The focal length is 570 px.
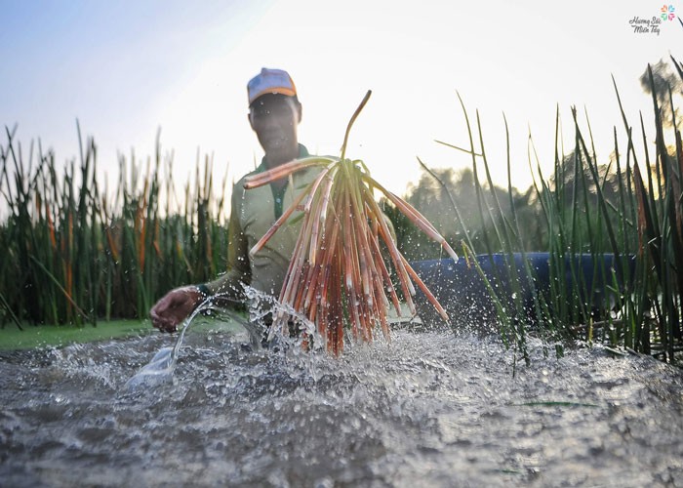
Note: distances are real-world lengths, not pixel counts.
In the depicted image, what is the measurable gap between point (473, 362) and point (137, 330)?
70.5 inches

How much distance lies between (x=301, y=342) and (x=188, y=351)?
2.61ft

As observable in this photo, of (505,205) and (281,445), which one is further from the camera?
(505,205)

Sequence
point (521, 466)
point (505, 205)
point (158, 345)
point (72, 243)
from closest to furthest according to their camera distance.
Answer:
point (521, 466) < point (158, 345) < point (72, 243) < point (505, 205)

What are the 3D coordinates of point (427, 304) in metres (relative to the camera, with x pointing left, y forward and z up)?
(-0.39, 2.56, -0.27)

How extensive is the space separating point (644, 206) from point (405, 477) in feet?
2.88

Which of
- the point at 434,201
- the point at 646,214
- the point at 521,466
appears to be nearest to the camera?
the point at 521,466

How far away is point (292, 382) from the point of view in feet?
4.48

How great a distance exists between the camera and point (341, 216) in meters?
1.28

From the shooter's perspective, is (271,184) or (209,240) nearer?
(271,184)

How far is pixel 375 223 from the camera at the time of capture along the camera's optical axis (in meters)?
1.36

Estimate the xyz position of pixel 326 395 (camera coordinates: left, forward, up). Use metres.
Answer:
(0.03, 1.20, -0.32)

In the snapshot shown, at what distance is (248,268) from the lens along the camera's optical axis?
2.46m

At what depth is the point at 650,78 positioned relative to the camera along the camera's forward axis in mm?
1187

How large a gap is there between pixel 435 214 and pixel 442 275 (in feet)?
4.64

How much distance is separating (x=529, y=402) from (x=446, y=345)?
803 millimetres

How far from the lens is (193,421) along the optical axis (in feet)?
3.47

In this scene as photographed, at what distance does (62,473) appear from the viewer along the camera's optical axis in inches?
31.5

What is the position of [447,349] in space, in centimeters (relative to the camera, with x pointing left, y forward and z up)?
(-33, 175, -33)

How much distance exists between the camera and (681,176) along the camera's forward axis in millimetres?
1218

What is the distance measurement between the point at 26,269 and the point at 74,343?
2.87ft

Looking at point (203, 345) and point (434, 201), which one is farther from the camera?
point (434, 201)

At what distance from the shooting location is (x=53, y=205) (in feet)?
9.37
